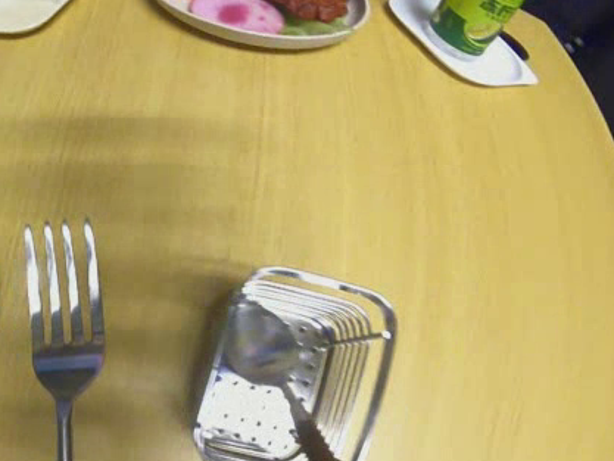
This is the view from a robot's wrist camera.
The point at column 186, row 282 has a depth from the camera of 29 cm.
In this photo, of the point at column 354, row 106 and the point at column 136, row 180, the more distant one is the point at column 354, row 106.
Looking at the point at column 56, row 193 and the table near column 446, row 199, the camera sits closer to the point at column 56, row 193.
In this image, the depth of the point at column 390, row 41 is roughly 44 cm.
